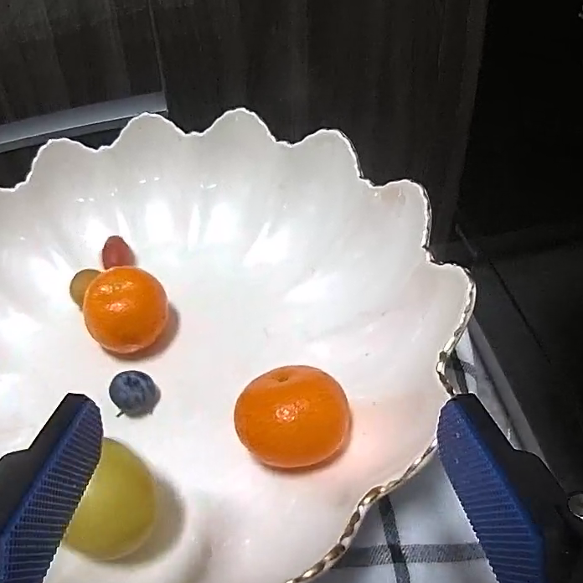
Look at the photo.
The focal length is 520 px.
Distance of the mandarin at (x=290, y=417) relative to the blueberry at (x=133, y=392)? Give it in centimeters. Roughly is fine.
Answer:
8
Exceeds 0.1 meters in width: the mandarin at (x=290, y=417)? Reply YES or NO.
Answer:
NO
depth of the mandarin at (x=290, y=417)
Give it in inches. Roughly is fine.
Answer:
8
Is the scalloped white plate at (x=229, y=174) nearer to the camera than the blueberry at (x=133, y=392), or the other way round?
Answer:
blueberry
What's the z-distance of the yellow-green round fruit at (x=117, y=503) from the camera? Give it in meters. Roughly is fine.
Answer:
0.16
